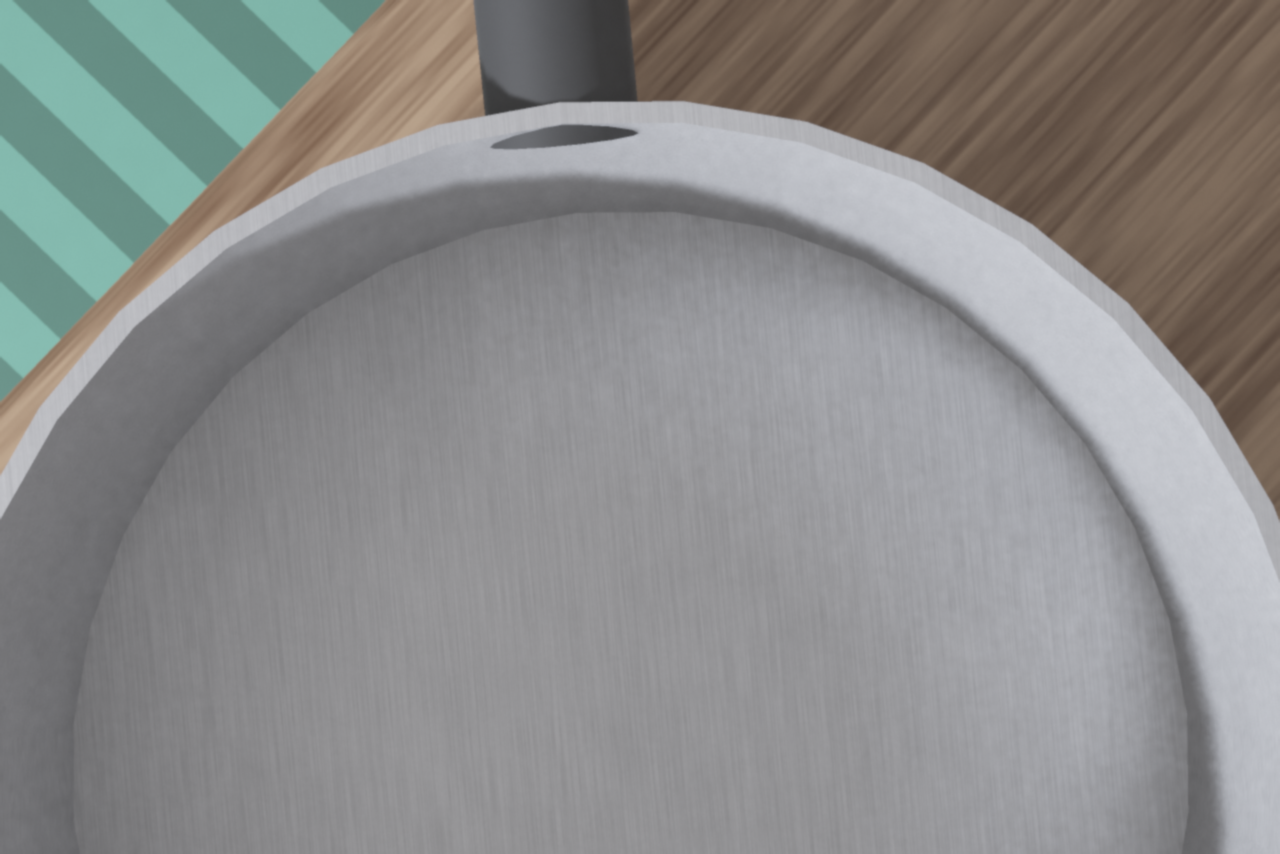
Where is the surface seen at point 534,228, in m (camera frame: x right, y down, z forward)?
(-0.018, -0.034, 0.656)

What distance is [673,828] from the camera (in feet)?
2.141

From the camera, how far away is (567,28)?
54.4 cm

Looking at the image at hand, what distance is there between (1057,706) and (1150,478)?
5.9 cm

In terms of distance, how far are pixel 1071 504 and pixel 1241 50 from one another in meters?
0.083

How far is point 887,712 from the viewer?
65.3cm

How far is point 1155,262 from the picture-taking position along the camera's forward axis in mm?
659

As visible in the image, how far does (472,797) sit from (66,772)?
0.068m

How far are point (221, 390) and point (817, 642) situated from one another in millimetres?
109

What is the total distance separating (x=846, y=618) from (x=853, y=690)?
1.2cm

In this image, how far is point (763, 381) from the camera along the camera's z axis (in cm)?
65.5

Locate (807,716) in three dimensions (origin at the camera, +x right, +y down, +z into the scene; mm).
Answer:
(28, 49, 653)

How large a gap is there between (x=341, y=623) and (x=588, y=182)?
3.64 inches

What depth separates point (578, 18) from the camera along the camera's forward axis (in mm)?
544

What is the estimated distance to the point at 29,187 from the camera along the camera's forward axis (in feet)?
5.269

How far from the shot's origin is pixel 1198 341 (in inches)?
25.95

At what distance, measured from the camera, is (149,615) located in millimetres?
654

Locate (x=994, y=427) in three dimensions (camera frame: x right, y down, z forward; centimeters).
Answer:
(6.0, 0.0, 65.5)
